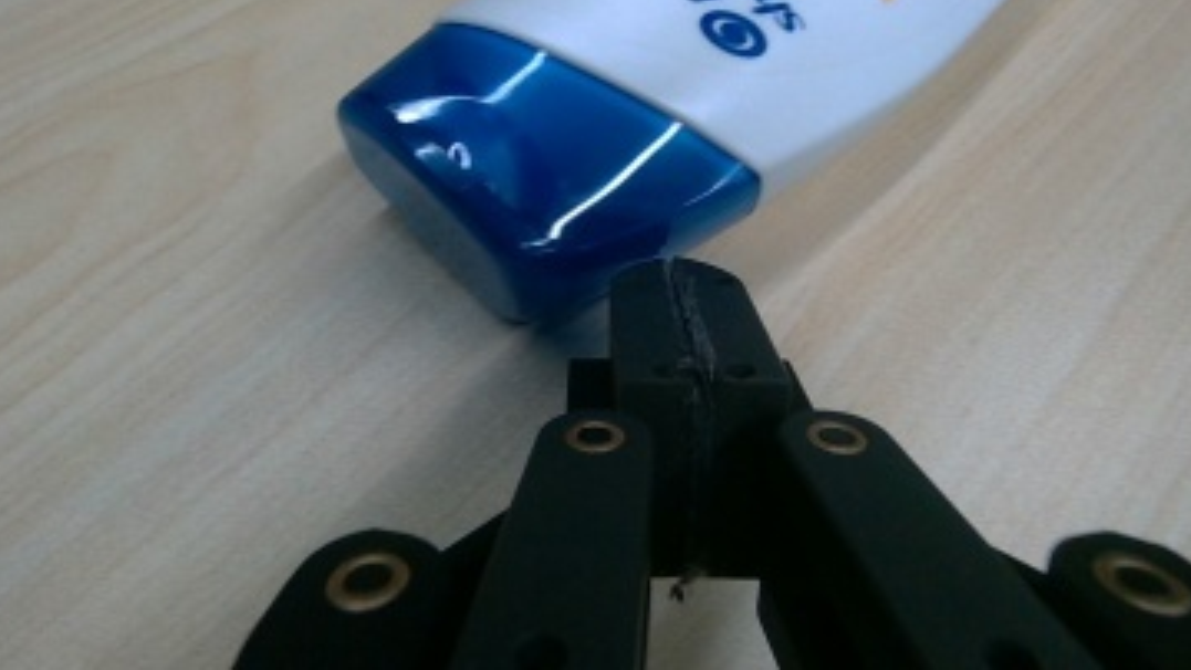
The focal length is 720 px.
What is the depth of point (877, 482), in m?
0.064
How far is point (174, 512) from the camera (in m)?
0.106
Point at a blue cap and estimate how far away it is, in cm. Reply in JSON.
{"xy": [555, 184], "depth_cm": 10.1}
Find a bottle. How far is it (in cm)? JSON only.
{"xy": [691, 48], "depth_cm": 10.8}
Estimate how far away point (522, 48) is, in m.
0.104
